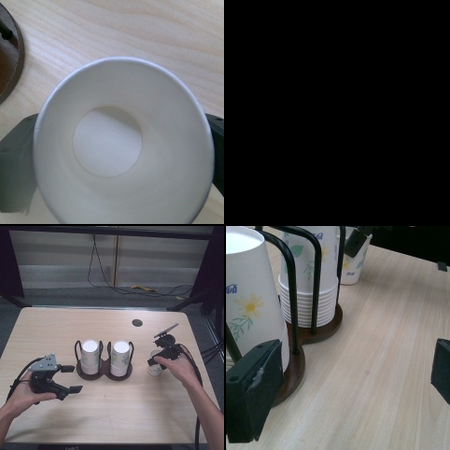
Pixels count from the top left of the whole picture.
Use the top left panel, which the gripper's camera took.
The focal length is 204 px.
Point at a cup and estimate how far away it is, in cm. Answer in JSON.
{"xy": [110, 140], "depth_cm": 14.9}
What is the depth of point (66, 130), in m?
0.120
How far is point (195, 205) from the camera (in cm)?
7.6
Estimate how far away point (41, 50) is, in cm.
16.4
